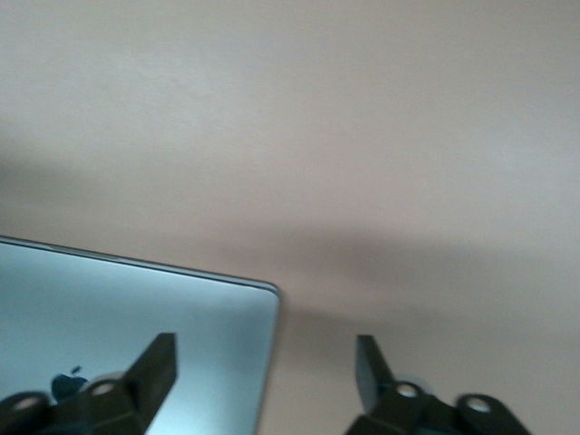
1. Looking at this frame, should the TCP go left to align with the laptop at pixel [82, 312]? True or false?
true
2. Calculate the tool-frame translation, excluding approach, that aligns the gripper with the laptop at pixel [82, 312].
left 0.151m / down 0.025m
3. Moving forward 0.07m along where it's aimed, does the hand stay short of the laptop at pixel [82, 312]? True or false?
true
